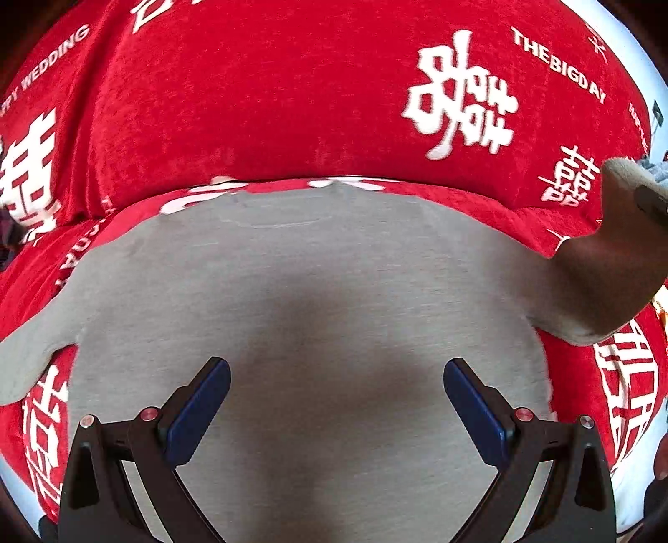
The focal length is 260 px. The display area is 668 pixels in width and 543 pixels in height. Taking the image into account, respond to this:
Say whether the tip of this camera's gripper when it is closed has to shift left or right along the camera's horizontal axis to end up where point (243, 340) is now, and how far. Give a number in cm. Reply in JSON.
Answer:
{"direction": "left", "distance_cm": 6.6}

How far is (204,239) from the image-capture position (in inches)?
9.45

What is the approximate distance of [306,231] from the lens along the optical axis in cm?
25.2

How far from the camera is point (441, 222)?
27.5 centimetres

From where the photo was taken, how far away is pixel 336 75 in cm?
22.5

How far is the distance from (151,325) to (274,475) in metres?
0.150

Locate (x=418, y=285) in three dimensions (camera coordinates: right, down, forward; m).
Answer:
(0.071, 0.000, 0.213)

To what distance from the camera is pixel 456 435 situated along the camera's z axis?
135mm

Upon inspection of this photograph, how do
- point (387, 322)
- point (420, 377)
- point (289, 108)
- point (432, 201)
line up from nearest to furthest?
point (420, 377)
point (387, 322)
point (289, 108)
point (432, 201)

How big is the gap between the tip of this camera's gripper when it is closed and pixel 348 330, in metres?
0.053

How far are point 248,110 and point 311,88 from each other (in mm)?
79

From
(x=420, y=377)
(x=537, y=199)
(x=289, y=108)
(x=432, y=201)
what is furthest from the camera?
(x=537, y=199)

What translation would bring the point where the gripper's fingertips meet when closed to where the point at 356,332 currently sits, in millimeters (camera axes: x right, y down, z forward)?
(15, -1, 51)

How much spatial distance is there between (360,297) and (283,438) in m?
0.119

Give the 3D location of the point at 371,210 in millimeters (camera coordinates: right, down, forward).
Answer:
(39, -85, 280)

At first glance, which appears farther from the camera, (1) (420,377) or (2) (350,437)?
(1) (420,377)

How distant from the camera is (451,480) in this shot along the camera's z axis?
11.6 centimetres

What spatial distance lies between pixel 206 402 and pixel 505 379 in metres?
0.195

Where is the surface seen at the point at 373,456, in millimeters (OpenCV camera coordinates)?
(22, 102, 129)

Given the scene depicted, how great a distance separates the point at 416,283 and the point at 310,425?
0.142m

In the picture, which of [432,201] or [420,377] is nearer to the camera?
[420,377]

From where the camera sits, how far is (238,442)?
0.128m

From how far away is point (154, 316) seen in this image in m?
0.177

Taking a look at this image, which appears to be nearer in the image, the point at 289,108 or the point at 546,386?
the point at 546,386

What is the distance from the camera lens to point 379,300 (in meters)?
0.200

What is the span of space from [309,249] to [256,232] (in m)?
0.062

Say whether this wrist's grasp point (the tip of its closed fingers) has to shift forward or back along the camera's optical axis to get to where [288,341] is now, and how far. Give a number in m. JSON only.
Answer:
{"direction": "forward", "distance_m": 0.045}
